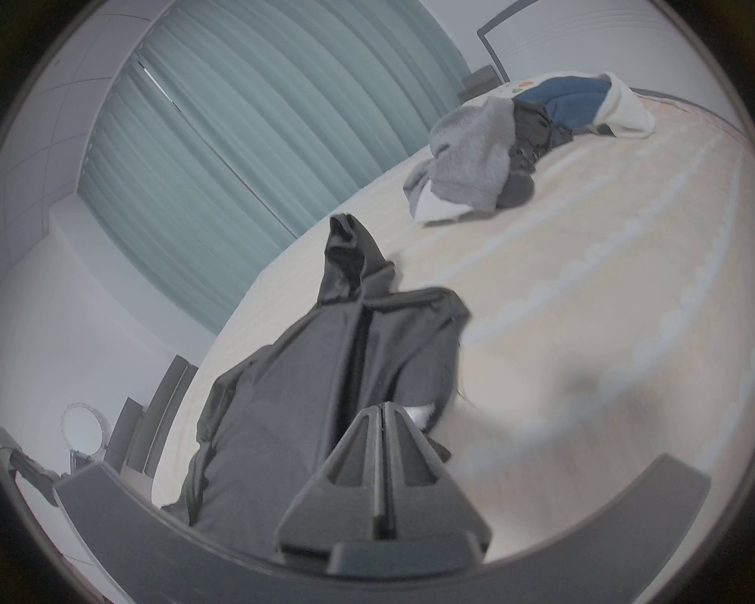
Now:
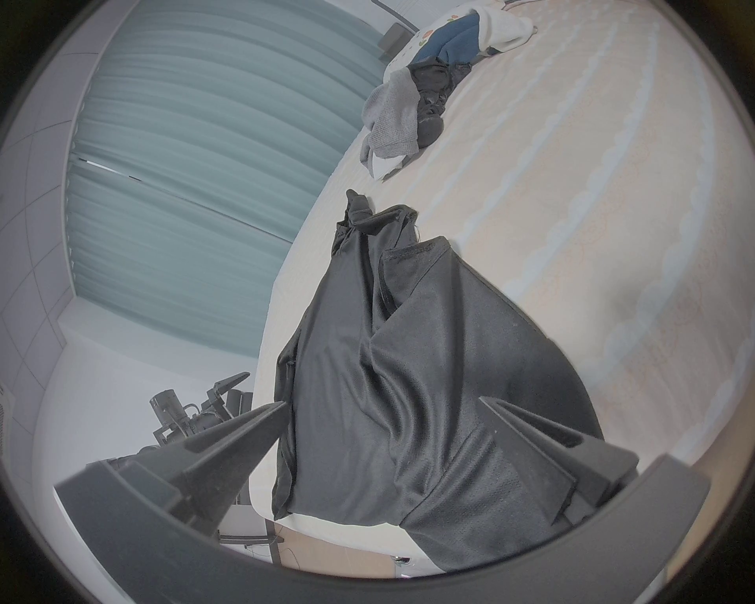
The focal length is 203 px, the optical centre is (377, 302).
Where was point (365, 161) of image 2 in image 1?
[409, 189]
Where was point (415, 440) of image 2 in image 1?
out of view
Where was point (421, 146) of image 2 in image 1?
[499, 206]
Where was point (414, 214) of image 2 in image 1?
[465, 317]
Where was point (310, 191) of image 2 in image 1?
[336, 196]
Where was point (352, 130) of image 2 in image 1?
[402, 153]
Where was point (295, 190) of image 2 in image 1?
[322, 188]
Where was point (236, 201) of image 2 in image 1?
[260, 174]
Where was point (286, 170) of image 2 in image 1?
[321, 165]
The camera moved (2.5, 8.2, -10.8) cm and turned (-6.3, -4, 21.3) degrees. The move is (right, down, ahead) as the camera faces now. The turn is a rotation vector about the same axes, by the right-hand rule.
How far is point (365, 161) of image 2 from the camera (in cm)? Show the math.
Same point in image 1: (409, 189)
Lens distortion: too large to triangulate
Estimated depth: about 42.9 cm
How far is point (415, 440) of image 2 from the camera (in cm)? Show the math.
Same point in image 1: out of view, so can't triangulate
Estimated depth: about 14.2 cm
